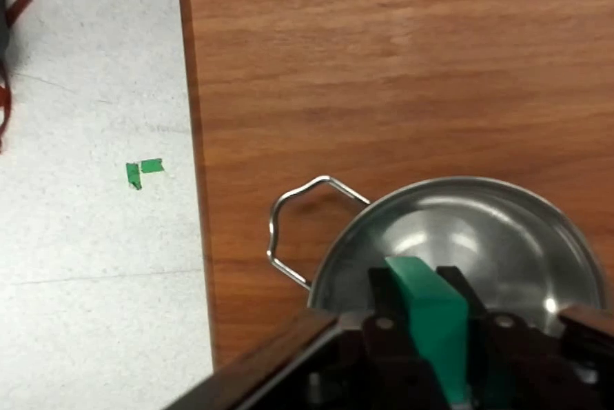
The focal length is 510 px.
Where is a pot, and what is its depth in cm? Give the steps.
Position in the image: (503, 235)
Edges: (269, 233), (596, 259)
Span in pixels = sqrt((596 - 269)**2 + (259 - 233)**2) = 328 px
Actual span ~ 11.6 cm
Distance from the camera = focal length * actual span / span in pixels = 510 * 11.6 / 328 = 18.0 cm
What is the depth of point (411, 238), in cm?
17.9
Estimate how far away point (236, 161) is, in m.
0.192
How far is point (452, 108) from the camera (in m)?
0.185
